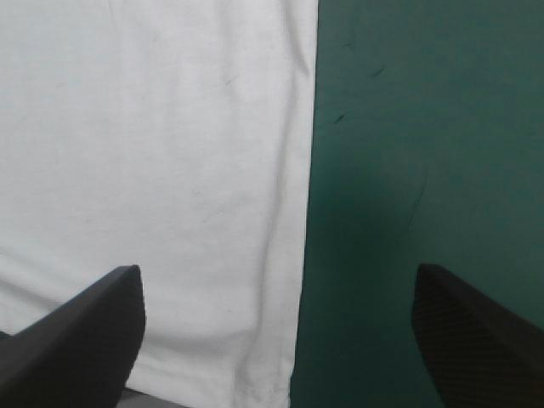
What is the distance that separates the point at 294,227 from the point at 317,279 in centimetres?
3.4

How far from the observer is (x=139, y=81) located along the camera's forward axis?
257mm

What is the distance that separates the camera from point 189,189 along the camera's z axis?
254mm

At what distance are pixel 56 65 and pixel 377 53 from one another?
19.6 cm

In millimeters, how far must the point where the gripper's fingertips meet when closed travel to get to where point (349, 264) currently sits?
131

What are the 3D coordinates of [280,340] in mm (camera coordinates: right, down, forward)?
(5, 93, 250)

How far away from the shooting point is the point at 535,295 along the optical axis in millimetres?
230

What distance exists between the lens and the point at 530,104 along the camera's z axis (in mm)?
227

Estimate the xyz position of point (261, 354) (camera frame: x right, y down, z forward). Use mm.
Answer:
(-6, 102, 251)

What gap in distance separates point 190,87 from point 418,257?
0.166 metres

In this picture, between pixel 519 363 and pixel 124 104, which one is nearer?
pixel 519 363

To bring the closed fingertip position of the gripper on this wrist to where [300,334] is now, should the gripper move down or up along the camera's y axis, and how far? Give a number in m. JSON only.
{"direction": "down", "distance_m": 0.057}

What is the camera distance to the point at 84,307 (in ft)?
0.307

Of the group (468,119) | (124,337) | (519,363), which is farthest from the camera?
(468,119)

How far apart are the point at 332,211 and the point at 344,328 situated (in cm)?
6.9

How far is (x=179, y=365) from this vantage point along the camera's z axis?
0.257 metres

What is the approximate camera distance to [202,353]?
0.838 feet

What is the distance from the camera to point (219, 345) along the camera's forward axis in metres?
0.254

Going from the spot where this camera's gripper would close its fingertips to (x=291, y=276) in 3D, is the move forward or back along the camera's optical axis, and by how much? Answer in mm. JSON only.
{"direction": "forward", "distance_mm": 125}

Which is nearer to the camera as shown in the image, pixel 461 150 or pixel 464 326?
pixel 464 326

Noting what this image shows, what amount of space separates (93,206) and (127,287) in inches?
6.74

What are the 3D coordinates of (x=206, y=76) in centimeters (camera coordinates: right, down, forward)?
(-3.9, -6.4, 25.1)

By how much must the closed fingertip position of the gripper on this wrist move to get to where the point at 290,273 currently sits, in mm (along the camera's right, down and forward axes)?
(10, 20, 125)

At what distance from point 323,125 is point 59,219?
175mm

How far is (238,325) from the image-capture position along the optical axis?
0.252 metres

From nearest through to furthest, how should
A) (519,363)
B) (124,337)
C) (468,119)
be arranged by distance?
(519,363)
(124,337)
(468,119)

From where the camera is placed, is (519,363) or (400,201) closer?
(519,363)
